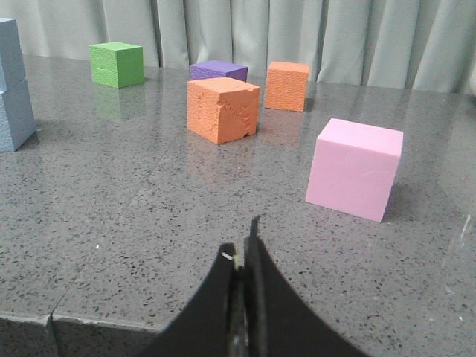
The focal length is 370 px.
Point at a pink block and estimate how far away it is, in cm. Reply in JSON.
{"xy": [355, 160], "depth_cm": 28.3}
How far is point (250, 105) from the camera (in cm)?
43.0
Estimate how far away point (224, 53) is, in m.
0.746
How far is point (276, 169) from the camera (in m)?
0.370
